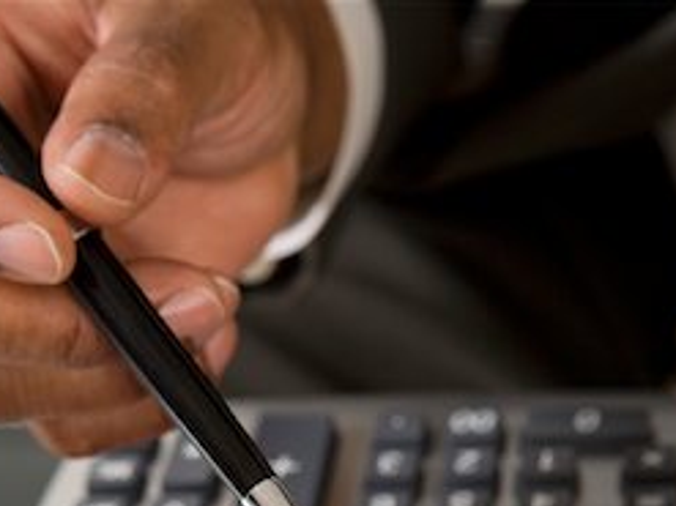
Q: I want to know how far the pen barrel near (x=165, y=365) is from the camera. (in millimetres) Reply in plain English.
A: Seen from the camera, the pen barrel near (x=165, y=365) lies at a depth of 643 millimetres.
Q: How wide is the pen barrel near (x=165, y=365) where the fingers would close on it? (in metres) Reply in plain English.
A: Width-wise, the pen barrel near (x=165, y=365) comes in at 0.011 metres.
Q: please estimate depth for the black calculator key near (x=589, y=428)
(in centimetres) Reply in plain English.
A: The black calculator key near (x=589, y=428) lies at roughly 71.7 centimetres from the camera.
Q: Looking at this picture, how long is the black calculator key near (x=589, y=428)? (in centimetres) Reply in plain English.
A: Based on the photo, the length of the black calculator key near (x=589, y=428) is estimated at 2.9 centimetres.
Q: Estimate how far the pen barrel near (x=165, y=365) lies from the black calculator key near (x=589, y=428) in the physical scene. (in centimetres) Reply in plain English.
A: Measured point to point, the black calculator key near (x=589, y=428) and the pen barrel near (x=165, y=365) are 11.9 centimetres apart.
